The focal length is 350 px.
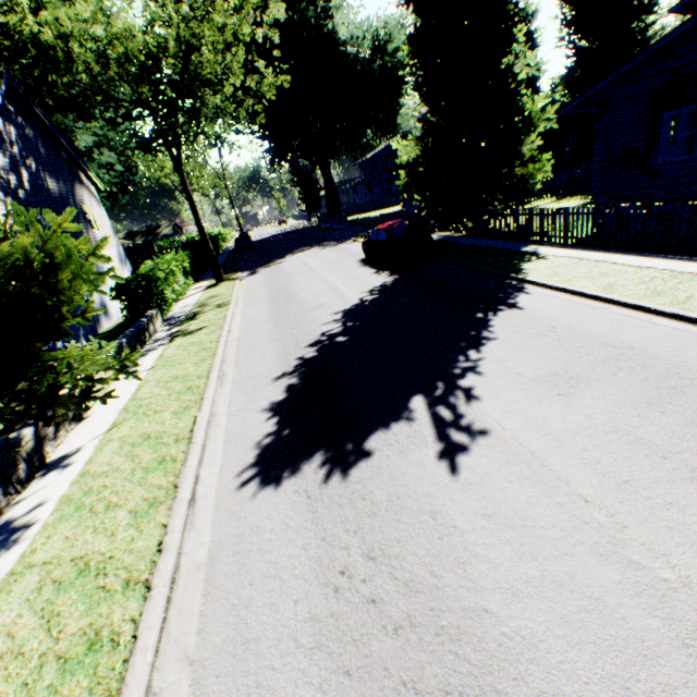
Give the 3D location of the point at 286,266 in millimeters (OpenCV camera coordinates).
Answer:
(-4028, -5382, 22812)

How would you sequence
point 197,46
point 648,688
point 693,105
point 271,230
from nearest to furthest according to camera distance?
point 648,688, point 693,105, point 197,46, point 271,230

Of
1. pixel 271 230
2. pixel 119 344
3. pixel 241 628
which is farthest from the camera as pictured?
pixel 271 230

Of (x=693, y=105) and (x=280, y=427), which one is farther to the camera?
(x=693, y=105)

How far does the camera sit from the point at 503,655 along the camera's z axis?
8.57 feet

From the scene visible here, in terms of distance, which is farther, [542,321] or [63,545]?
[542,321]

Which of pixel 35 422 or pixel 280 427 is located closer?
pixel 280 427

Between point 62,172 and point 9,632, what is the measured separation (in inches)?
848

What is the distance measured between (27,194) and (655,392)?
2105 cm

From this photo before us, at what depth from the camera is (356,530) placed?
3850 millimetres

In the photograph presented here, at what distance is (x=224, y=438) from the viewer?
611cm

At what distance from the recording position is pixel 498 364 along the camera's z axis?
631 centimetres

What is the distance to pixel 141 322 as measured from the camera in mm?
12656

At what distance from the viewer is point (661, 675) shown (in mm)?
2334

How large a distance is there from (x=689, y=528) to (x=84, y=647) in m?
5.64

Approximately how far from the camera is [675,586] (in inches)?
109

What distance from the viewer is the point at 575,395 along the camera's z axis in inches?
200

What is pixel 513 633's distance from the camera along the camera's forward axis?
2.72m

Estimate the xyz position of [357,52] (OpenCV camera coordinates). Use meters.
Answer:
(1.02, -32.59, 38.41)

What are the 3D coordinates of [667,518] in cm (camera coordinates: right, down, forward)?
(296, 158, 324)

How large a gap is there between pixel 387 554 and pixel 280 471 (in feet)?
6.75

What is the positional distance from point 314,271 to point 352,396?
13.6 meters

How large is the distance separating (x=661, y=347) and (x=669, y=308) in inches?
58.3
